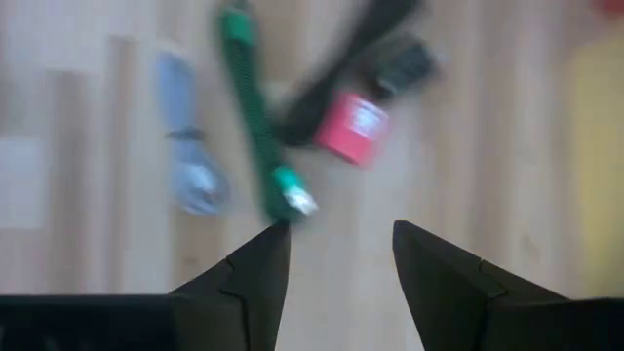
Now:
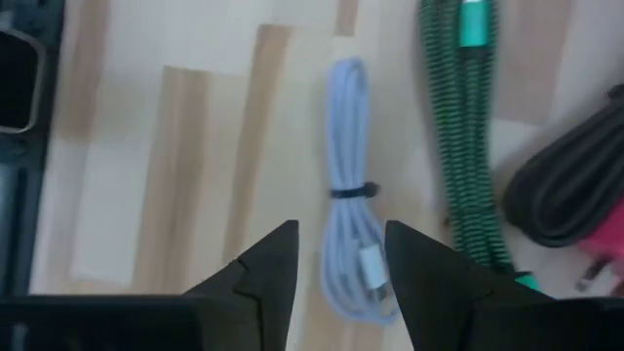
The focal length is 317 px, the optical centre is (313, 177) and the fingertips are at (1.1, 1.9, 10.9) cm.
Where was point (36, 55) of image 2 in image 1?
out of view
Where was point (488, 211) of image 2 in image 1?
[267, 134]
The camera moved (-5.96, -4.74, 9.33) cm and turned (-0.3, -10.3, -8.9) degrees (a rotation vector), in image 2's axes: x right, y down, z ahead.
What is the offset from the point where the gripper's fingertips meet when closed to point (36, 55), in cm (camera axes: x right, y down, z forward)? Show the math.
Same point in image 1: out of view, so can't triangulate
Depth ≈ 14.6 cm
Right of the camera ≈ -12.9 cm
Down from the camera ≈ -5.7 cm
From the fingertips = (right, down, depth) - fingertips = (-12.9, -5.7, 14.6) - (1.1, 1.9, 10.9) = (-14.0, -7.6, 3.7) cm
Is that point where the fingertips would close? no
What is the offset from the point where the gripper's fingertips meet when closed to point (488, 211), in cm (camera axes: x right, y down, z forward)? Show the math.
Same point in image 1: (267, 134)
Lens distortion: small
Without the rotation = (267, 134) rotated by (0.3, 10.3, 8.9) degrees = (331, 131)
Shift in x = 331 - 488 = -157 px
Pixels from centre = 331 - 313 = 18 px
Depth = (focal length * move right - pixels from centre * move ahead) / shift = (317 * (-5.96) - 18 * 9.33) / (-157) = (-1889.32 - 167.94) / (-157) = -2057.26 / (-157) = 13.1 cm
Right of the camera = (x - centre x) * depth / focal length = (488 - 313) * 13.1 / 317 = 7.2 cm
Down from the camera = (y - centre y) * depth / focal length = (211 - 177) * 13.1 / 317 = 1.4 cm
From the fingertips = (right, down, depth) - fingertips = (7.2, 1.4, 13.1) - (1.1, 1.9, 10.9) = (6.1, -0.5, 2.2) cm
Is that point where the fingertips would close? no
